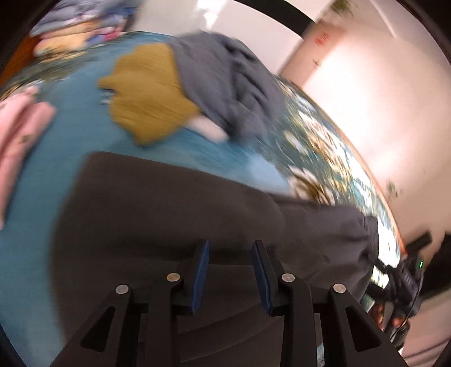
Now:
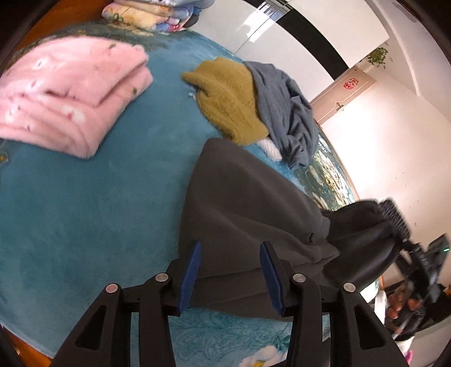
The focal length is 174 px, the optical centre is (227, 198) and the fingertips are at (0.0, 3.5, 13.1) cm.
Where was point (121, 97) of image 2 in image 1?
[10, 156]
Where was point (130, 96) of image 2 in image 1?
[20, 148]
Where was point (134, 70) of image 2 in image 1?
[20, 119]
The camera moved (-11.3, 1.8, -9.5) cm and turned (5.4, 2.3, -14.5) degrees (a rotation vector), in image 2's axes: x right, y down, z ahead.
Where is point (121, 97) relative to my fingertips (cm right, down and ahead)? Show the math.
Match in image 1: (10, 156)
Lens distortion: too large to triangulate
Depth ≈ 16.7 cm
Right of the camera ≈ -13.9 cm
Down from the camera ≈ -13.3 cm
Offset = (right, down, depth) − fingertips = (-13.9, -13.3, 16.7) − (0.0, 3.5, 13.1) = (-13.9, -16.8, 3.6) cm
Between the fingers? no
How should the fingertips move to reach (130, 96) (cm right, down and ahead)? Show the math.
Match in image 1: (20, 148)
Lens distortion: too large to triangulate
Depth ≈ 18.6 cm
Right of the camera ≈ -13.7 cm
Down from the camera ≈ -14.4 cm
Offset = (right, down, depth) − fingertips = (-13.7, -14.4, 18.6) − (0.0, 3.5, 13.1) = (-13.7, -17.9, 5.5) cm
Between the fingers? no
